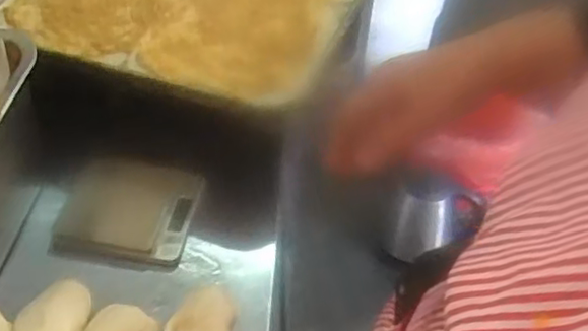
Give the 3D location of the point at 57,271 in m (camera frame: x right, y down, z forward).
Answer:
(-0.217, 0.098, 0.589)

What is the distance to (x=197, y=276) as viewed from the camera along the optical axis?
59.4 cm

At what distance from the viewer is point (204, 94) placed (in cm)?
63.9

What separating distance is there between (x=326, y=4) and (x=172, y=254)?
0.329 m

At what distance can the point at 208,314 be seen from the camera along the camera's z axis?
53.0cm

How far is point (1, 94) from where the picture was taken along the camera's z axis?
0.494 metres

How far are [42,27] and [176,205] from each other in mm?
265

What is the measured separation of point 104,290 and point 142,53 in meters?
0.245

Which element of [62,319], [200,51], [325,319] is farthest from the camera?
[325,319]

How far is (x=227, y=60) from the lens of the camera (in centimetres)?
66.9

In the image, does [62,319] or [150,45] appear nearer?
[62,319]

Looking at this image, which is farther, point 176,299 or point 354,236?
point 354,236

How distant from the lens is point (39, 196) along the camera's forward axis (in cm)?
65.9

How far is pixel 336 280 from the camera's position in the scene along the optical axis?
1.525 m

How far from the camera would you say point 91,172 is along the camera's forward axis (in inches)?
26.00

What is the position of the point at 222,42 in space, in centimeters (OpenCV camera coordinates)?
(-7.5, -12.9, 68.8)

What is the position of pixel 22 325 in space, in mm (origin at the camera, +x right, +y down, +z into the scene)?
(-219, 130, 515)

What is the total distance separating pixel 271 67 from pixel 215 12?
0.105 metres

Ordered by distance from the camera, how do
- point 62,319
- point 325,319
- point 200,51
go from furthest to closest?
1. point 325,319
2. point 200,51
3. point 62,319

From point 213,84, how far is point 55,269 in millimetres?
231

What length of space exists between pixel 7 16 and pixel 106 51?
0.469ft

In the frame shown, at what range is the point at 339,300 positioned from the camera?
1.499 metres

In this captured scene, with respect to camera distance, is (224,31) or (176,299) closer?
(176,299)
